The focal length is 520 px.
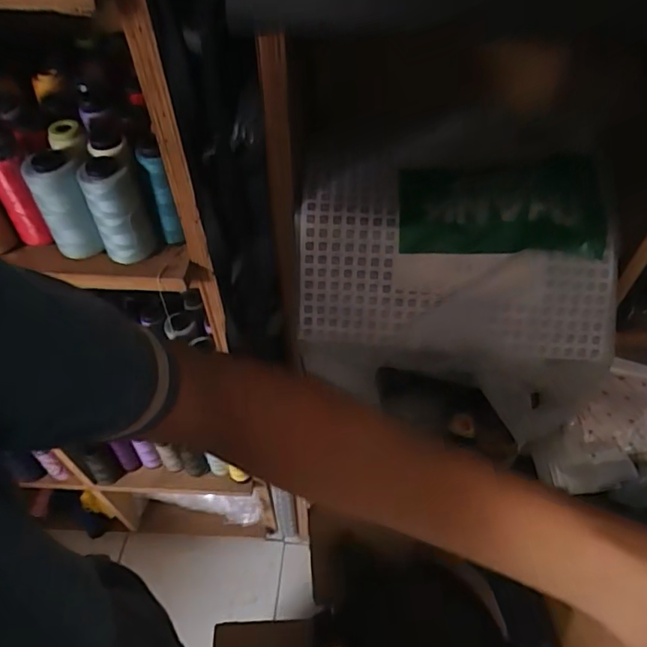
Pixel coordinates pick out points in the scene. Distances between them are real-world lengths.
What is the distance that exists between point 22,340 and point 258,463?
14.7cm

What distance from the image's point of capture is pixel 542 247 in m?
0.480

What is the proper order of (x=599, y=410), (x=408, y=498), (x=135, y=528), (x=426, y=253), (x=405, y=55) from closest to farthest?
(x=408, y=498)
(x=405, y=55)
(x=426, y=253)
(x=599, y=410)
(x=135, y=528)

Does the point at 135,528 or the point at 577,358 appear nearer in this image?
the point at 577,358

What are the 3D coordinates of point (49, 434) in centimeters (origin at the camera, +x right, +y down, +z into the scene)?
(-12.4, 5.0, 24.0)

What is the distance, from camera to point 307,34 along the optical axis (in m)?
0.283

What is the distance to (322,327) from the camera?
52.8cm

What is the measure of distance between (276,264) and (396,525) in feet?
1.181

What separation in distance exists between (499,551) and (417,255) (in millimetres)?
299

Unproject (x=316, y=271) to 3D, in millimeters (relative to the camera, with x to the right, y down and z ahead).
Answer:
(-7, -51, 508)

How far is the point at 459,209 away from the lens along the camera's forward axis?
490 millimetres

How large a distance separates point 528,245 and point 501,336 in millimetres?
90

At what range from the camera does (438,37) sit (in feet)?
1.071

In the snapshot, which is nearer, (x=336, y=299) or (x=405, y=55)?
(x=405, y=55)

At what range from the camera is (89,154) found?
0.507 meters

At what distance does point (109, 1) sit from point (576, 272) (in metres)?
0.441

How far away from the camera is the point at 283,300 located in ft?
2.035

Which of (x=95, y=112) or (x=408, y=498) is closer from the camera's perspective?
(x=408, y=498)

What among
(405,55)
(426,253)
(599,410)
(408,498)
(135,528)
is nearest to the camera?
(408,498)

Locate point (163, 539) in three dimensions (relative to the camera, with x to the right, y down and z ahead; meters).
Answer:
(-0.389, 0.526, 1.288)

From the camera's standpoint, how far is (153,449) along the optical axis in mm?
1029

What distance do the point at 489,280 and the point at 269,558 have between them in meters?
1.075

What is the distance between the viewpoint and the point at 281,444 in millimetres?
305
